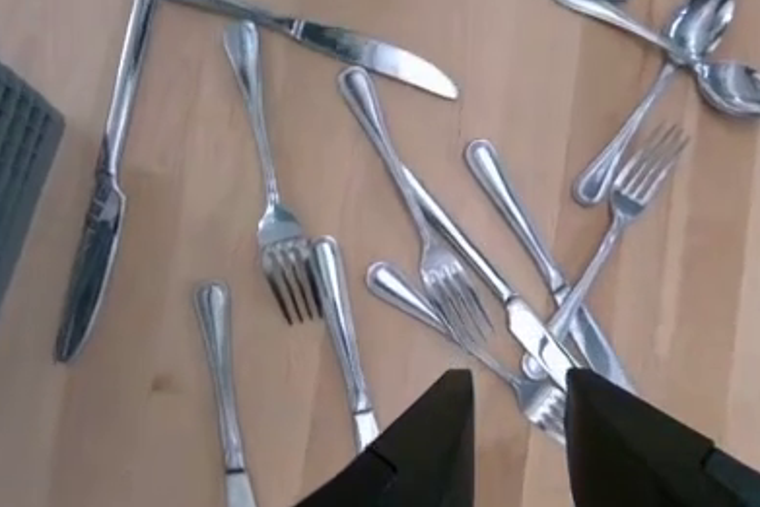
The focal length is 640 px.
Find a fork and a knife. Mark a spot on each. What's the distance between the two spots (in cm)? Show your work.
Fork: at (280, 234), depth: about 38.5 cm
Knife: at (103, 220), depth: about 36.8 cm
Offset across the image: about 9.9 cm
Depth offset = 38.5 - 36.8 = 1.7 cm
Straight-line distance = sqrt(offset across the image^2 + depth offset^2) = sqrt(9.9^2 + 1.7^2) = 10.0 cm
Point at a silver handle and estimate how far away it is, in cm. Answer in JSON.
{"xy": [329, 263], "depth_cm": 39.2}
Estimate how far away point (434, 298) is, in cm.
40.6
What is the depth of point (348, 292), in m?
0.40
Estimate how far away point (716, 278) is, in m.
0.45
